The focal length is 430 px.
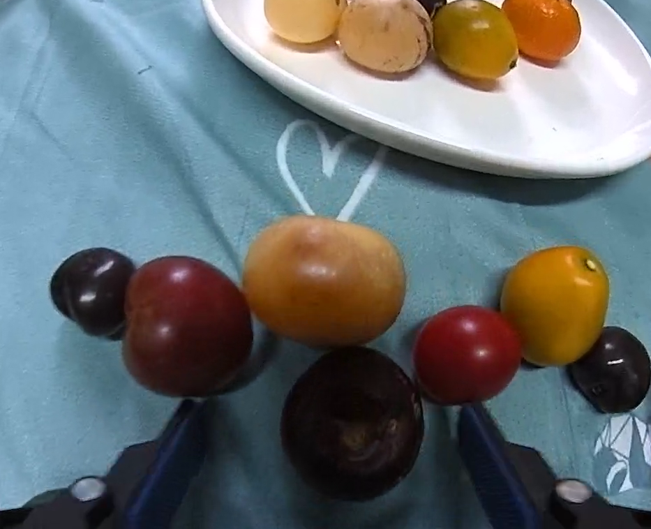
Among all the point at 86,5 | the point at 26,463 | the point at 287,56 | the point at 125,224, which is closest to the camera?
the point at 26,463

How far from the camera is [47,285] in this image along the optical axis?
0.431ft

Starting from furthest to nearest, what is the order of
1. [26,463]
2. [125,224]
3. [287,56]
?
[287,56] → [125,224] → [26,463]

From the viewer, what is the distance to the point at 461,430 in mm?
112

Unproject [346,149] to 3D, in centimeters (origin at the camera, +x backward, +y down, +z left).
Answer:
(-15.8, -4.3, -0.8)

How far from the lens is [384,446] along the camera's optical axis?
105mm

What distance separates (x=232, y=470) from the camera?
0.372 feet

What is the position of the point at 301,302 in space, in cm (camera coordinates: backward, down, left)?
(-10.2, 0.9, 0.6)

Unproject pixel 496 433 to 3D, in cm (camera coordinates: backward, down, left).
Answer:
(-9.4, 4.1, -4.2)

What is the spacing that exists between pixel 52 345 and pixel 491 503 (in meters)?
0.141

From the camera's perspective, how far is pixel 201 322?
104 millimetres

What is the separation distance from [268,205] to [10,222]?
10.9cm

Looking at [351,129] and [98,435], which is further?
[351,129]

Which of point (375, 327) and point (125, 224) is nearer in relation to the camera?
point (375, 327)

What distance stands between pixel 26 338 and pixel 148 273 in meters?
0.064

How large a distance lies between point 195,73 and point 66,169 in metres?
0.071

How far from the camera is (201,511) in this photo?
107mm

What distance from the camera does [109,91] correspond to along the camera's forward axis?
0.167 metres

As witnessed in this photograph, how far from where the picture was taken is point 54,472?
10.5 cm

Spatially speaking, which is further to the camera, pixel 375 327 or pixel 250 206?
pixel 250 206

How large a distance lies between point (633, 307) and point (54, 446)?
0.225 metres

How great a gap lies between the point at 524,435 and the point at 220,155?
5.75 inches

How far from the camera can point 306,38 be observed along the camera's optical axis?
172 millimetres
